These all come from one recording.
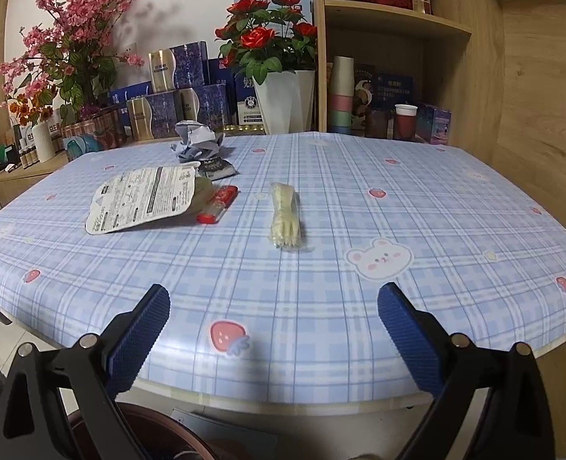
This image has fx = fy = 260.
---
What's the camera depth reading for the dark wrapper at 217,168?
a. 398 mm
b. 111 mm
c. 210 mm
a. 398 mm
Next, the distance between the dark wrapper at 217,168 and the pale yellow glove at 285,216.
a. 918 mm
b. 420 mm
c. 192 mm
c. 192 mm
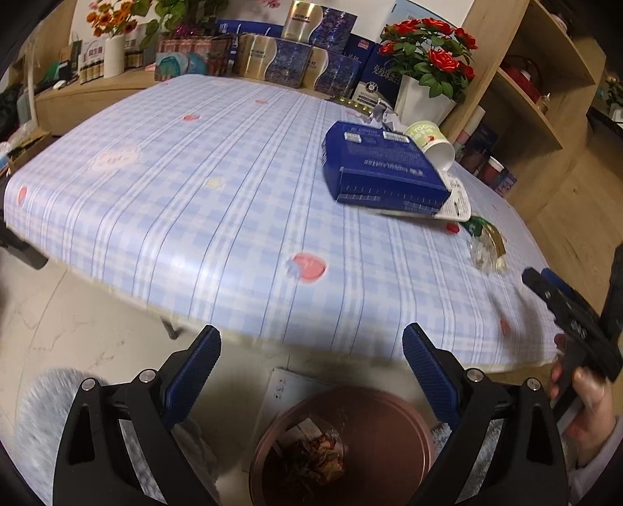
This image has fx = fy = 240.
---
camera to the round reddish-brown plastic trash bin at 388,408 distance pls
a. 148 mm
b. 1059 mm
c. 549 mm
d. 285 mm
d. 285 mm
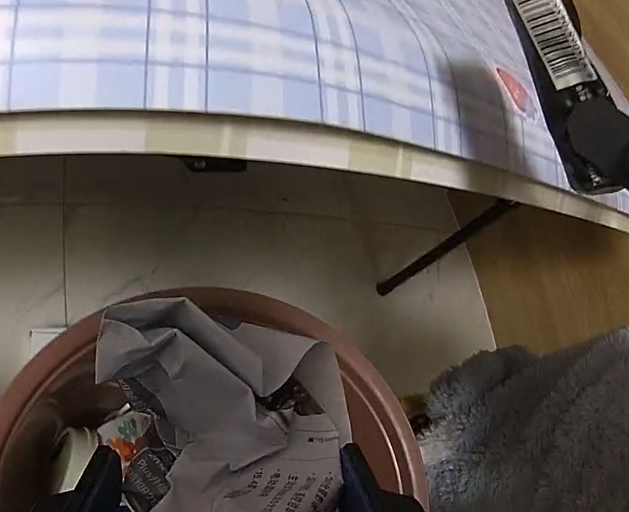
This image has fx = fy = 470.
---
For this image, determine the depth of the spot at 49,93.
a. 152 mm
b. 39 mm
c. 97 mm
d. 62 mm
c. 97 mm
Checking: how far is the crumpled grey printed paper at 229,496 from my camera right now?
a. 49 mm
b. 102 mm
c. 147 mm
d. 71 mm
b. 102 mm
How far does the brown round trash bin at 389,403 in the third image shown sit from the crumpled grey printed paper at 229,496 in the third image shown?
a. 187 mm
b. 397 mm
a. 187 mm
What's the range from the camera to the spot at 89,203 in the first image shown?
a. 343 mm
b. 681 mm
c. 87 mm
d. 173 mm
a. 343 mm
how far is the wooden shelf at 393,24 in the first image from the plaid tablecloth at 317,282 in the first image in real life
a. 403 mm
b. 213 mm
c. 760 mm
c. 760 mm
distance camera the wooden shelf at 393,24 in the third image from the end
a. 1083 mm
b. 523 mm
b. 523 mm
